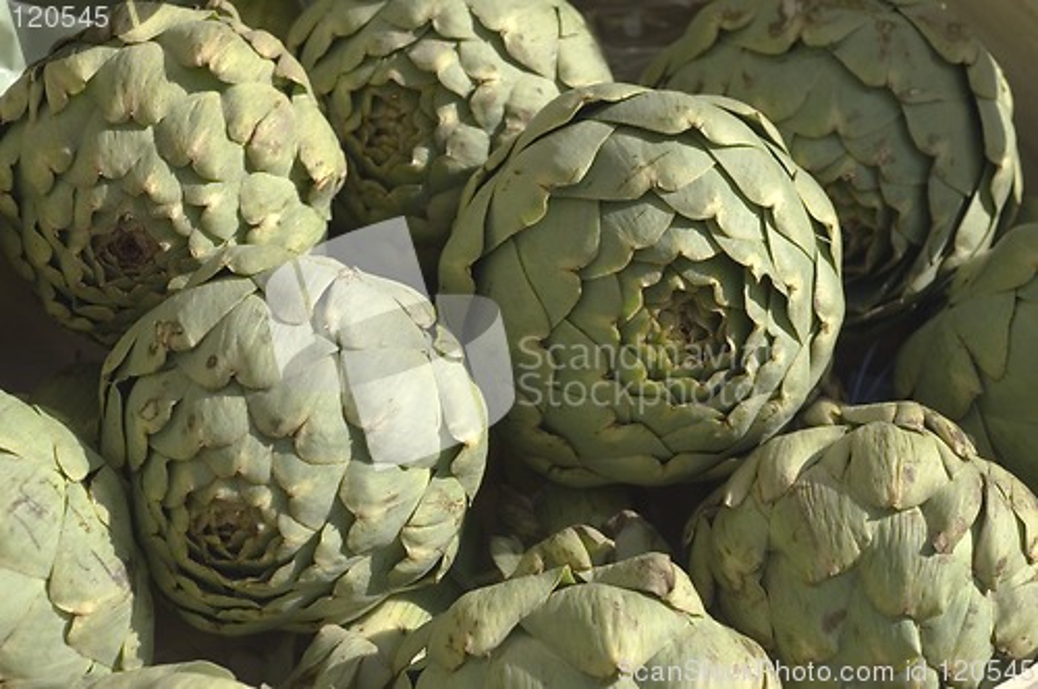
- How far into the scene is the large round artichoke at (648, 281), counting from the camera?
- 63.5 cm or so.
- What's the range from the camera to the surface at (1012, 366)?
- Roughly 69.5 cm from the viewpoint.
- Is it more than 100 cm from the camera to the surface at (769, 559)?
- no
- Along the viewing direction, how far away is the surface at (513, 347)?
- I'd say 65.7 cm.
